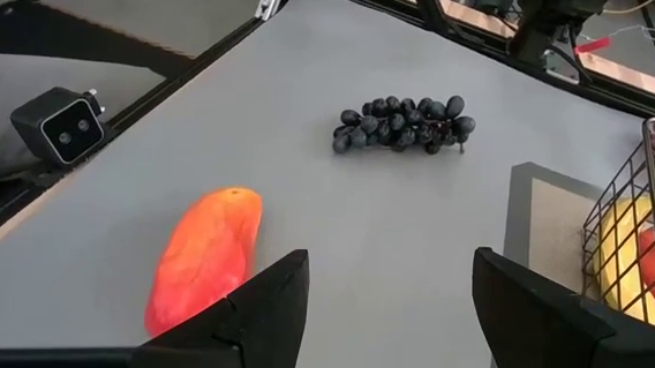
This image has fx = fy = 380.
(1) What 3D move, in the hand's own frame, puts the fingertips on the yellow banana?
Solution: right: 17.5 cm, down: 10.1 cm and forward: 13.2 cm
